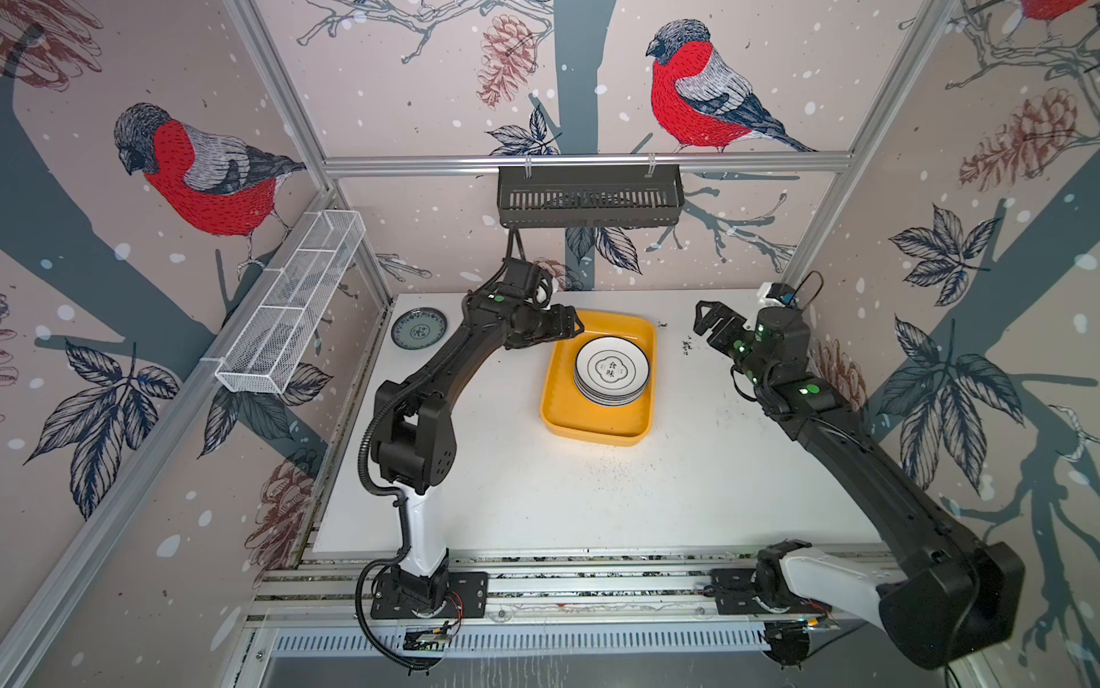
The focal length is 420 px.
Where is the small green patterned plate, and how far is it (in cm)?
(420, 328), 115.1 cm
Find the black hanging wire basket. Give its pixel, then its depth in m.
(530, 196), 0.952 m
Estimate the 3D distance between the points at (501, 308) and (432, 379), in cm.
17.6
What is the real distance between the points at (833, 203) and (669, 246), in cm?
39.9
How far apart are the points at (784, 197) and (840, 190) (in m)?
0.12
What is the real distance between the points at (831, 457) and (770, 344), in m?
0.18
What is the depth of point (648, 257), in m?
1.18
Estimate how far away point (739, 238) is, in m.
1.13
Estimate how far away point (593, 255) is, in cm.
117.8
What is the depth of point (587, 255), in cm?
117.3
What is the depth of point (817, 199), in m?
1.04
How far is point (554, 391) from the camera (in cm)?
100.9
